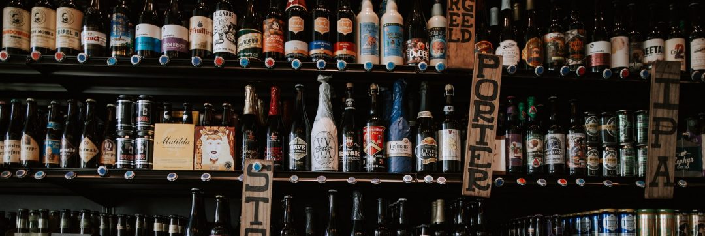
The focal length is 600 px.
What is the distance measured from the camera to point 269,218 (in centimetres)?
195

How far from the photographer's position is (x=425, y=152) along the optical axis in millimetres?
2156

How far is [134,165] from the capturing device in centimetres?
208

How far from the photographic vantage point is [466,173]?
1999mm

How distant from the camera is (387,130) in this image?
2.23 meters

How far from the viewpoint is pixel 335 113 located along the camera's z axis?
2533mm

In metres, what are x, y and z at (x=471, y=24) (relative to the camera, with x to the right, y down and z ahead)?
(0.42, -0.33, 2.12)

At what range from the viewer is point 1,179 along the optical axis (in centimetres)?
192

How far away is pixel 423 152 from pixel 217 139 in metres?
0.74

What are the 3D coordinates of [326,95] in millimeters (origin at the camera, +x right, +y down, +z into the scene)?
(-98, -86, 2275)

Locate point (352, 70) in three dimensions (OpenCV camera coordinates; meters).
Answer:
(0.00, -0.17, 2.11)

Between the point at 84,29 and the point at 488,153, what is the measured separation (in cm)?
150

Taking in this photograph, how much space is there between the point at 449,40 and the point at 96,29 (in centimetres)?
127

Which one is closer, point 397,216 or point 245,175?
point 245,175

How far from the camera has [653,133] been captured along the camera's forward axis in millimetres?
2125

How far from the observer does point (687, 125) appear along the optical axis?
2.37 metres

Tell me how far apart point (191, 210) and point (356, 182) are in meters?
0.64

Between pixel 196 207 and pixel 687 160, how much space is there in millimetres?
1871

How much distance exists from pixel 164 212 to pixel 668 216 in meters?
1.97
